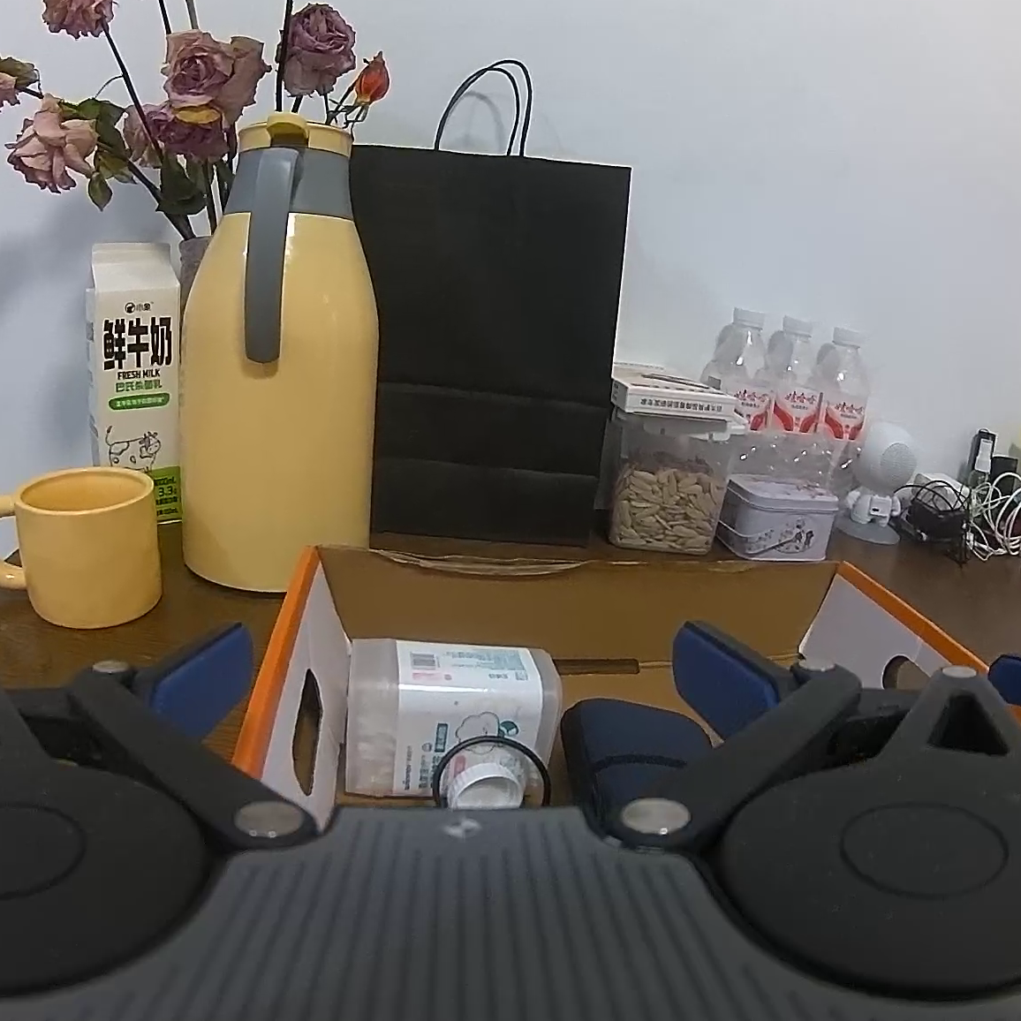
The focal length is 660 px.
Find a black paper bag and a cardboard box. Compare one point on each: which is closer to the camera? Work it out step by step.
Black paper bag: at (495, 258), depth ≈ 52.0 cm
Cardboard box: at (608, 621), depth ≈ 36.5 cm
Depths: 36.5 < 52.0
Closer: cardboard box
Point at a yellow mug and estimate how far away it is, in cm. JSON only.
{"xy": [87, 525], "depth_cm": 33.2}
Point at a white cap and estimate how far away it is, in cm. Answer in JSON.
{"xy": [485, 784], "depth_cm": 23.4}
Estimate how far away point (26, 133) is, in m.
0.36
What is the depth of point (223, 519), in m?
0.41
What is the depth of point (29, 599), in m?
0.36
